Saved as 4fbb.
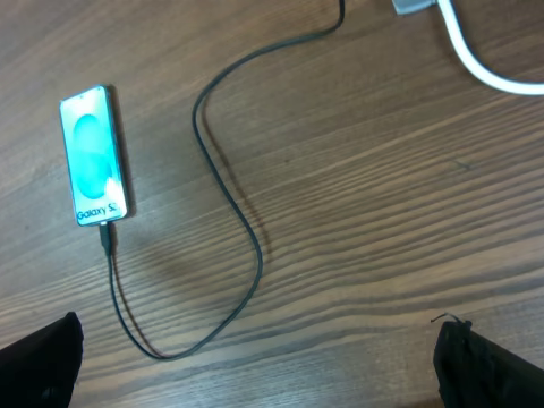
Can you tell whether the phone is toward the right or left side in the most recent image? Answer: left
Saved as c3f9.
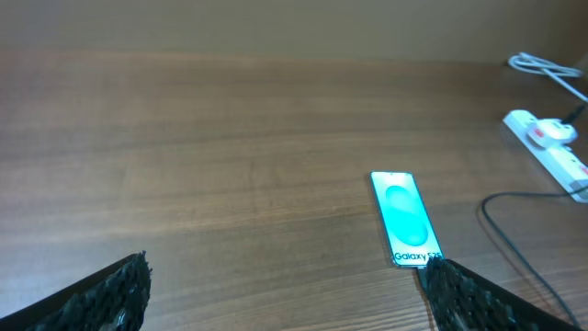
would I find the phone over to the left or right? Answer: right
